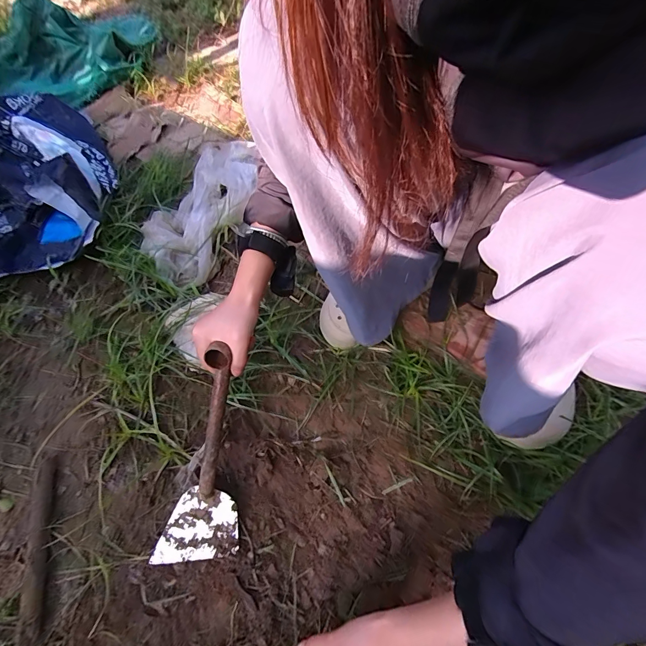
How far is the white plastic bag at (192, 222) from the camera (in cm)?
71.9
